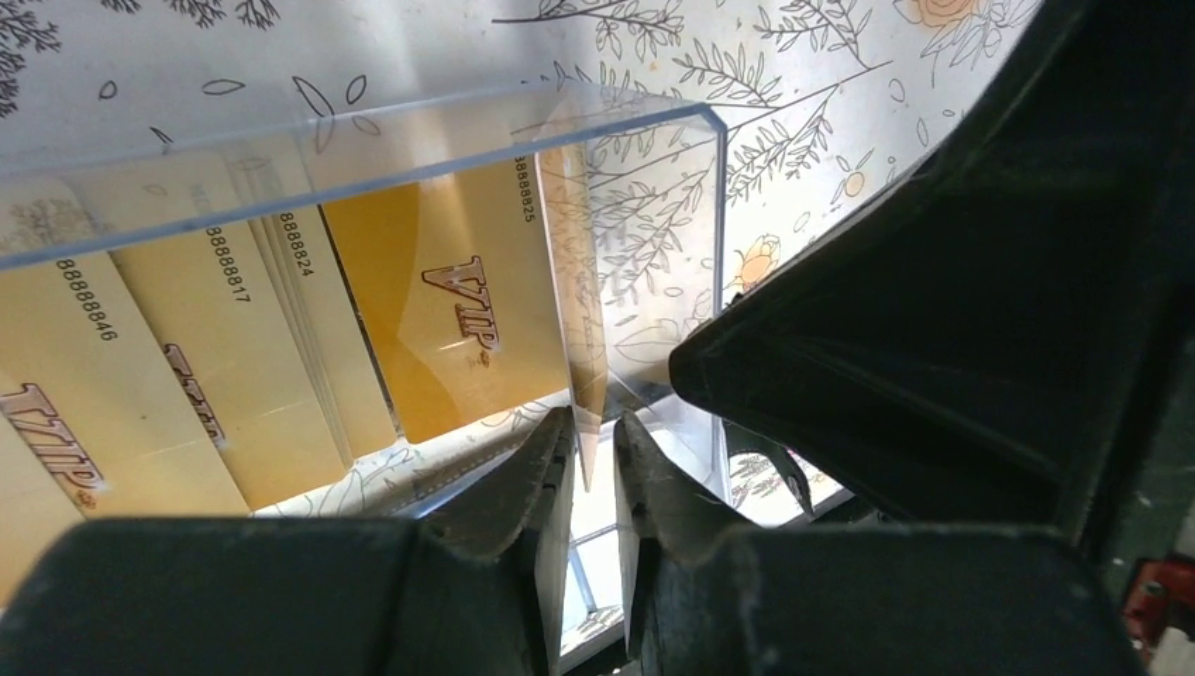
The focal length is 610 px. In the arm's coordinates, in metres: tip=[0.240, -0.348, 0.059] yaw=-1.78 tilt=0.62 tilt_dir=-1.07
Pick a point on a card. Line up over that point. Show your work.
Card: pixel (441, 240)
Going straight down, the gripper lands at: (533, 356)
Gap right in the image ≈ -0.023 m
Gap up in the image ≈ 0.039 m
Image right, in the arm's axes = (cos(yaw), sin(yaw)) = (cos(-1.78), sin(-1.78)) = (-0.208, -0.978)
Image up, in the arm's axes = (-sin(yaw), cos(yaw)) = (0.978, -0.208)
Move = gap right * image right + gap up * image up = -0.023 * (-0.208, -0.978) + 0.039 * (0.978, -0.208) = (0.043, 0.014) m
Target = tip + move = (0.240, -0.348) + (0.043, 0.014) = (0.283, -0.334) m
Length of the move = sqrt(0.043^2 + 0.014^2) = 0.045 m
Lined up before moving (within 0.02 m)? 0.045 >= 0.02, so no
